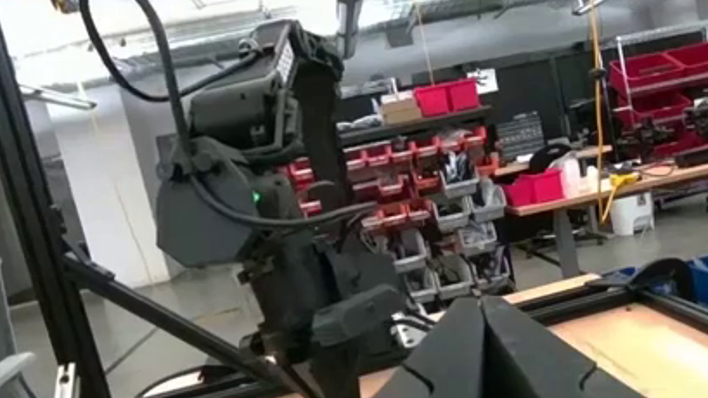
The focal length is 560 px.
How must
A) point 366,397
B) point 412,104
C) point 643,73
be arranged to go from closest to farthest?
point 366,397 < point 412,104 < point 643,73

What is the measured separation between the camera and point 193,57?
179.45 inches

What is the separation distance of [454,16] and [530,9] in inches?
25.38

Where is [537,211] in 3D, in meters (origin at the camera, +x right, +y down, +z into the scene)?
(0.733, 0.051, 2.173)

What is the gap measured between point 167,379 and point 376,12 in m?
4.157

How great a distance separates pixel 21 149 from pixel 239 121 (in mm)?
404

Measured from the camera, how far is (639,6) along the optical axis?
15.286 feet

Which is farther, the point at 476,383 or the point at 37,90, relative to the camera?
the point at 37,90

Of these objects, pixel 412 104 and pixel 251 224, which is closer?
pixel 251 224

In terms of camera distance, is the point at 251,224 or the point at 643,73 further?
the point at 643,73

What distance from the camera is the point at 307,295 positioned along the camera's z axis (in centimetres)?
39.3

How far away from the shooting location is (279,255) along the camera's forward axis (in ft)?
1.262

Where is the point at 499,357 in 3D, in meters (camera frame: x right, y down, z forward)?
(0.021, 0.023, 0.080)

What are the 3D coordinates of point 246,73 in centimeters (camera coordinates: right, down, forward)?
(-7.8, -9.3, 43.2)

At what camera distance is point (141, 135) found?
5020 millimetres

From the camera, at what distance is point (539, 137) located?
346.0 centimetres

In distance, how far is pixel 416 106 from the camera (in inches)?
86.22

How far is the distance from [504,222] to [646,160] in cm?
102.5

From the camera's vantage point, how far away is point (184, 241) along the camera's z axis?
0.332 meters

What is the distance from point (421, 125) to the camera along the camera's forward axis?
214.7 cm

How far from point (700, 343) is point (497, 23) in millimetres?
4463

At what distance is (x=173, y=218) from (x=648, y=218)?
11.965 feet

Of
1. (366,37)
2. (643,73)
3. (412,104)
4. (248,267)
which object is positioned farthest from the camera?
(366,37)
